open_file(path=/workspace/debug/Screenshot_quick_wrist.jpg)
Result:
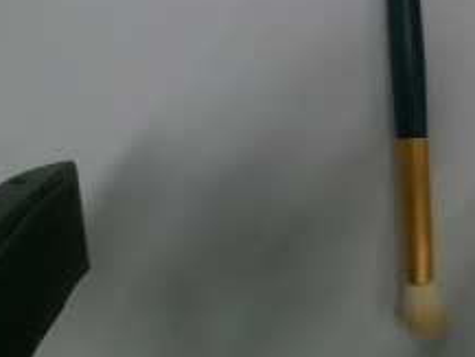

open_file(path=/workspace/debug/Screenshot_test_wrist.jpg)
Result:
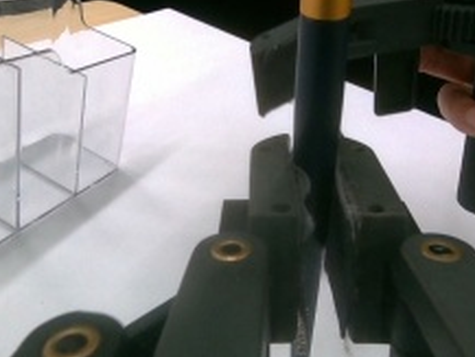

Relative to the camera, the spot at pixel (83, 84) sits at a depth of twenty-four centimetres.
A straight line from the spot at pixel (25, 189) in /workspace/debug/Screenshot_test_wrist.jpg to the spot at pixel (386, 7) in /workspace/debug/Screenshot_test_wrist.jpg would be nineteen centimetres long.
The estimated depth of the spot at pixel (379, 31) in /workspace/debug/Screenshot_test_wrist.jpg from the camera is seventeen centimetres.
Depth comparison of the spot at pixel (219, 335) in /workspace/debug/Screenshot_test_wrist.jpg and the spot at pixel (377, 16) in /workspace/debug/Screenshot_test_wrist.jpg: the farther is the spot at pixel (377, 16) in /workspace/debug/Screenshot_test_wrist.jpg.
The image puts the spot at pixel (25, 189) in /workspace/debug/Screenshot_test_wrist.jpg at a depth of twenty-four centimetres.
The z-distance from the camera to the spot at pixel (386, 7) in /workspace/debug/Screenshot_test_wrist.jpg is seventeen centimetres.
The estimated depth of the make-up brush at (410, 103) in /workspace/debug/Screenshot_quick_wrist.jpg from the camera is eleven centimetres.
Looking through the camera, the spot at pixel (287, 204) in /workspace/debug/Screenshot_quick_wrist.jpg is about twelve centimetres away.
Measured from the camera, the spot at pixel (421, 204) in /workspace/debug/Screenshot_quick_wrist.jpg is eleven centimetres away.
